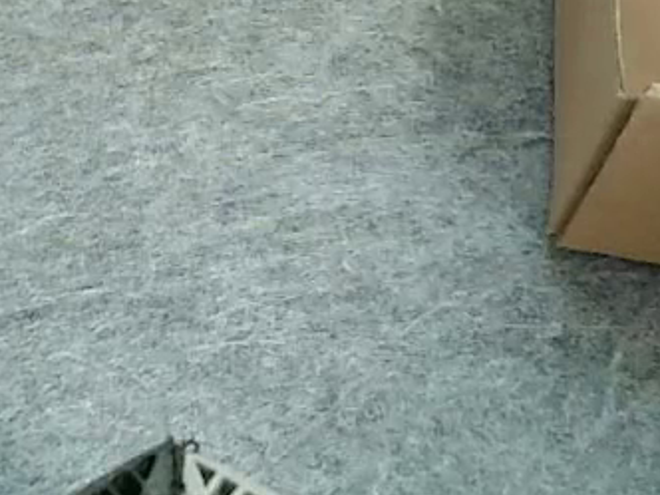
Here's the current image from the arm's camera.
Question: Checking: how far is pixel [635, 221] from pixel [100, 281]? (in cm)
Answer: 12.8

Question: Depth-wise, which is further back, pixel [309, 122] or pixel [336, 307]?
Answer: pixel [309, 122]

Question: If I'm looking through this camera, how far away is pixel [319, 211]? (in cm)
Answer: 23.7

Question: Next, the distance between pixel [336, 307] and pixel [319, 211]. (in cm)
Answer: 3.0

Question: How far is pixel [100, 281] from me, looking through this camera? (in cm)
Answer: 21.9

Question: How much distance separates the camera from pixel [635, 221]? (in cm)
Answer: 22.0

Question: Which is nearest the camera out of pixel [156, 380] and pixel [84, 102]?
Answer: pixel [156, 380]

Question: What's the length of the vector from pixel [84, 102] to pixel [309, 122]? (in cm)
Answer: 6.4

